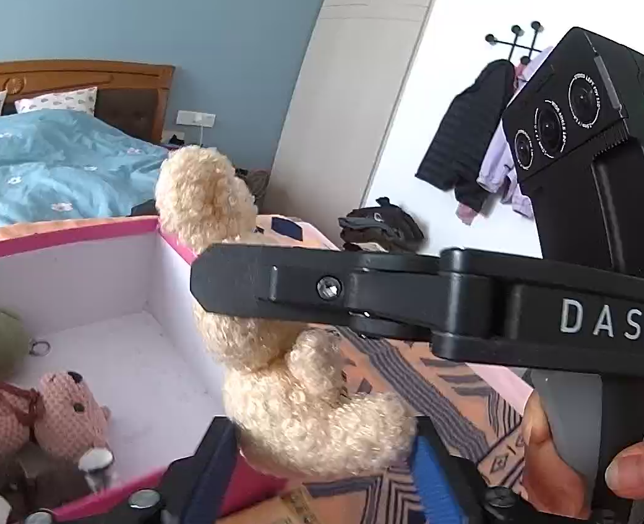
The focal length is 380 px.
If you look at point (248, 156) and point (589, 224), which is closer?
point (589, 224)

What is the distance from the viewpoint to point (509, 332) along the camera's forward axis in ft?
0.188

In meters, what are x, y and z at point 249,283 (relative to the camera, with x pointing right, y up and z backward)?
(-0.017, -0.005, -0.087)

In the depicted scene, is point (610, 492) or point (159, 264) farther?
point (159, 264)

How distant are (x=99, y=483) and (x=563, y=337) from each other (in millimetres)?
211

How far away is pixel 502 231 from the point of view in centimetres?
147.4

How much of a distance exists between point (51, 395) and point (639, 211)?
289 millimetres

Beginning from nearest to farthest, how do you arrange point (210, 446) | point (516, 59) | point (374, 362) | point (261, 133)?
point (210, 446) < point (374, 362) < point (516, 59) < point (261, 133)

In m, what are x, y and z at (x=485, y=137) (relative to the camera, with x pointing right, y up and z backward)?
(0.650, 0.524, -1.391)

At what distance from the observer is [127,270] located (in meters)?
0.330

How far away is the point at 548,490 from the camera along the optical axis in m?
0.100

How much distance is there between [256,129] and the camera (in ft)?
7.833

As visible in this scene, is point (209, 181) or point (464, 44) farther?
point (464, 44)

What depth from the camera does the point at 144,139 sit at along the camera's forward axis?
1864 mm

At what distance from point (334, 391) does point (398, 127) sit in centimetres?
194.1

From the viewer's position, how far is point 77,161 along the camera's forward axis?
119.2 cm

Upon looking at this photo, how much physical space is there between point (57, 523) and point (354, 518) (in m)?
0.237

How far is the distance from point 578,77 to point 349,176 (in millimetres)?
2054

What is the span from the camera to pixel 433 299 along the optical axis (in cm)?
6.4

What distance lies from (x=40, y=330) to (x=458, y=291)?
36.5 cm

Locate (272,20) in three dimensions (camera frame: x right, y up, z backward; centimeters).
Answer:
(-30.3, 154.3, -205.4)

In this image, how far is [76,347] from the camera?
291mm

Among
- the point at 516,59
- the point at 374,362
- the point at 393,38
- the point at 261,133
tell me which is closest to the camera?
the point at 374,362
